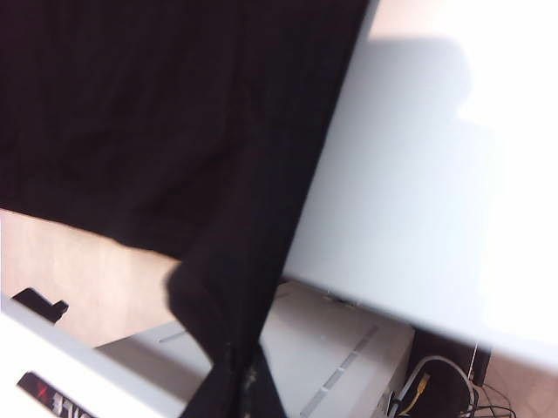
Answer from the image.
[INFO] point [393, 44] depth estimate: 0.15 metres.
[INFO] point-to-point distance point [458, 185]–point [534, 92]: 0.04 metres.
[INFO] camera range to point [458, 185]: 0.14 metres.
